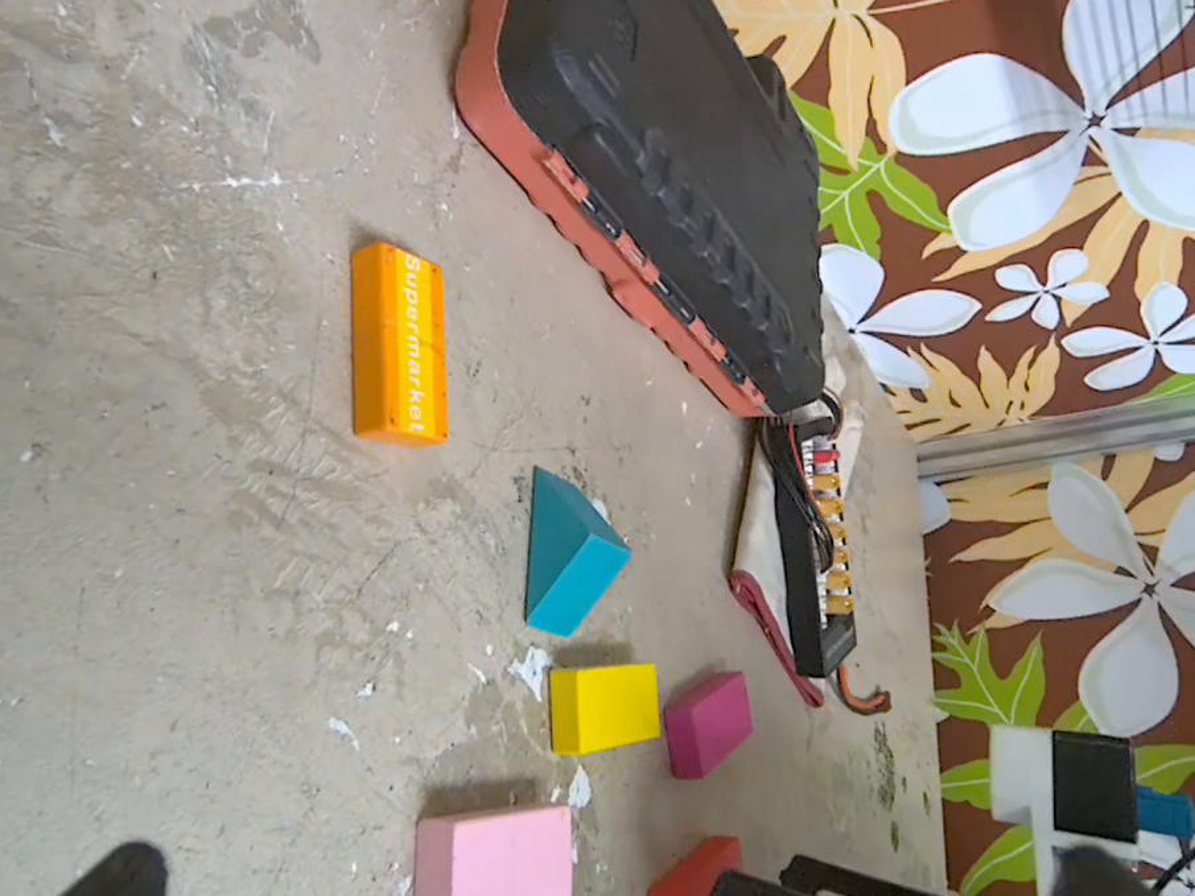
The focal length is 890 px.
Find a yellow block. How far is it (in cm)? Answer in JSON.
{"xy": [398, 289], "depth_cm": 28.3}
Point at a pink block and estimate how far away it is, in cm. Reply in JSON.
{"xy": [495, 861], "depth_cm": 27.2}
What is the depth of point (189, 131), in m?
0.244
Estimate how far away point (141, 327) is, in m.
0.222
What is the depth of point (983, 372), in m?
0.874
